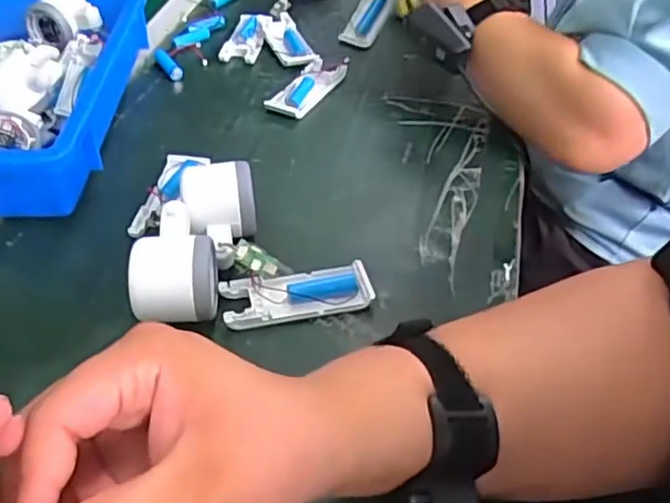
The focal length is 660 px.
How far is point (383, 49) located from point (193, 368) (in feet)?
1.840

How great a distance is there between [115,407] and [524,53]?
460mm

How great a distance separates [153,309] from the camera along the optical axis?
16.91 inches

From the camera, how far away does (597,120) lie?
55.0 centimetres

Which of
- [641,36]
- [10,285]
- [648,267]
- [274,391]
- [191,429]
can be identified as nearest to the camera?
[191,429]

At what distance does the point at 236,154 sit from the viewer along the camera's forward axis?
1.934ft

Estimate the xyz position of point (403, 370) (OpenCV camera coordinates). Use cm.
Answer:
(3.1, 5.5, 31.5)

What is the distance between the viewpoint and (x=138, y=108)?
64.0 centimetres

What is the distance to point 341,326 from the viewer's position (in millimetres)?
458

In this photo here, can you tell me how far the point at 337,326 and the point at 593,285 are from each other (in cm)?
16.0

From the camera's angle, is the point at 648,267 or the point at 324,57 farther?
the point at 324,57

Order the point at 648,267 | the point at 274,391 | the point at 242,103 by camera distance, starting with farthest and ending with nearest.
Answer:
the point at 242,103, the point at 648,267, the point at 274,391

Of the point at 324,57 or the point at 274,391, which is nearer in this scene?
the point at 274,391

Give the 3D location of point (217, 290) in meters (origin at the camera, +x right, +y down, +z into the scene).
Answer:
(-0.085, 0.028, 0.467)

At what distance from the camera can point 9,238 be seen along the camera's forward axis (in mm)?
500

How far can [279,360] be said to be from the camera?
439 mm

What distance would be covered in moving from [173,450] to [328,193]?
14.16 inches

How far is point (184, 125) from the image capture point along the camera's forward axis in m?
0.627

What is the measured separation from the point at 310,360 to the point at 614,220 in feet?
1.474

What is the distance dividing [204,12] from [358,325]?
0.528 metres

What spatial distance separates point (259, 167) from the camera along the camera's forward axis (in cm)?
58.0

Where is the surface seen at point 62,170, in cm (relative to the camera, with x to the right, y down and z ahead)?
(-20.6, -6.1, 48.0)

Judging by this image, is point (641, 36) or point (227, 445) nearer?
point (227, 445)
